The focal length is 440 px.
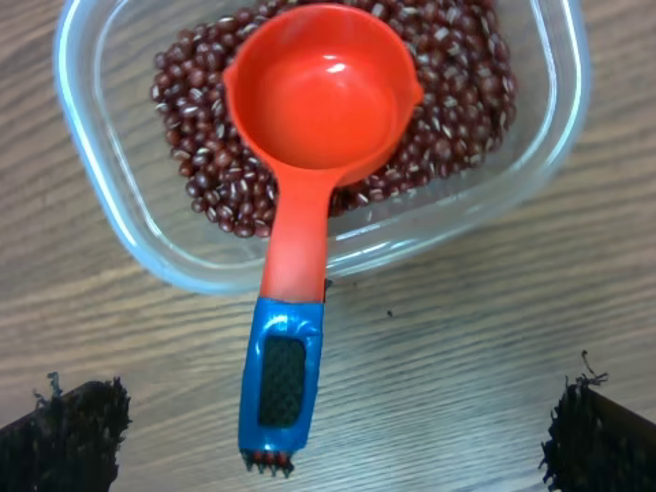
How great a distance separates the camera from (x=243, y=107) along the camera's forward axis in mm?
156

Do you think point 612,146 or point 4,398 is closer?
point 612,146

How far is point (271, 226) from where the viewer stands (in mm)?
188

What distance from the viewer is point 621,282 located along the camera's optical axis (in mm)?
202

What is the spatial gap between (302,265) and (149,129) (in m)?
0.13

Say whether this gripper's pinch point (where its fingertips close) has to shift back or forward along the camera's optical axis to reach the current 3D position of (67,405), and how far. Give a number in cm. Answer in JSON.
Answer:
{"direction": "back", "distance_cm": 1.8}

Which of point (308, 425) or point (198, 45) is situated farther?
point (198, 45)

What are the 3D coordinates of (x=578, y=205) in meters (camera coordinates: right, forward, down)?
(0.115, 0.199, -0.019)

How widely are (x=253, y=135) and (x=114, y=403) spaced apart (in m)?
0.10

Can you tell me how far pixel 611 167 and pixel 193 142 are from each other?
18.3cm

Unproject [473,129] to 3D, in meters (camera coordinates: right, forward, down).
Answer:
(0.055, 0.164, -0.044)

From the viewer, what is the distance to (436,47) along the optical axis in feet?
0.53

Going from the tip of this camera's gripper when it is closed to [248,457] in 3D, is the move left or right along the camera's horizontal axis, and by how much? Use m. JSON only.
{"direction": "left", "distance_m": 0.027}

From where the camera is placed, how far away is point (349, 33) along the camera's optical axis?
0.16 metres

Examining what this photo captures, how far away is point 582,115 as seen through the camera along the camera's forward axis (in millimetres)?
126

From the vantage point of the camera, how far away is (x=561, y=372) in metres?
0.21

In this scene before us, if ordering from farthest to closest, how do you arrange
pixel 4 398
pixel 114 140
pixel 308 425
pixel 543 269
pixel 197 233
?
pixel 4 398
pixel 543 269
pixel 197 233
pixel 114 140
pixel 308 425

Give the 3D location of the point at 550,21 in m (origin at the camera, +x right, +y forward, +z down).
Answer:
(0.065, 0.125, -0.065)

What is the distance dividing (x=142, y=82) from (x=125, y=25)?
2.7 centimetres

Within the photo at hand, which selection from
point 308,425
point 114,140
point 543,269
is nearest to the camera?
point 308,425

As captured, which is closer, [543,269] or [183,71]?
[183,71]

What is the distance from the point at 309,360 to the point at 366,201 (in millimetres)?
76

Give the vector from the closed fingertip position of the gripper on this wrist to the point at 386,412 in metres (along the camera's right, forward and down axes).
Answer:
(0.027, 0.136, 0.052)

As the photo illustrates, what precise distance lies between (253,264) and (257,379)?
4.0 cm

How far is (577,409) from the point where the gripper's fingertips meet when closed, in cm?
4.8

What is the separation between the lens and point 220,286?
0.15 meters

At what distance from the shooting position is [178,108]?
0.18 meters
